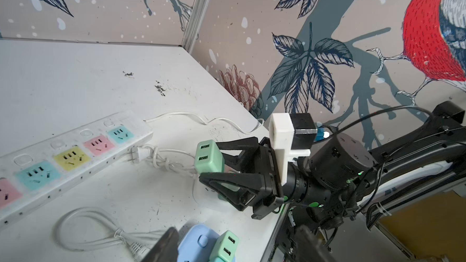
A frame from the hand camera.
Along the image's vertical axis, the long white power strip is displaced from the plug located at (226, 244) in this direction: up.
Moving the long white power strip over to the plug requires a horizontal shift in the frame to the right.
